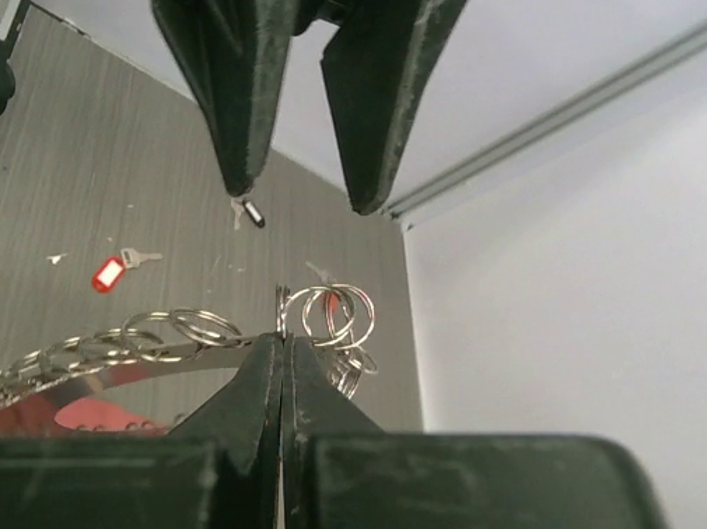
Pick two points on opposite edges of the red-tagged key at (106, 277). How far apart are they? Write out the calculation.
Real span ≈ 4.6 cm
Edge pixels: (96, 291), (121, 258)
Span in pixels = sqrt((121 - 96)^2 + (291 - 258)^2) = 41 px
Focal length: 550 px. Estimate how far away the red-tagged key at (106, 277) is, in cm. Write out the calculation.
Distance = focal length * real span / span in pixels = 550 * 4.6 / 41 = 61.7 cm
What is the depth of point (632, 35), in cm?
76.0
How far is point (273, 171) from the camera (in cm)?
85.9
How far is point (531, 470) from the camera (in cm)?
3.3
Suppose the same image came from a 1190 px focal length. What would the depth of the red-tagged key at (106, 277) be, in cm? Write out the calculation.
Distance = focal length * real span / span in pixels = 1190 * 4.6 / 41 = 133.5 cm
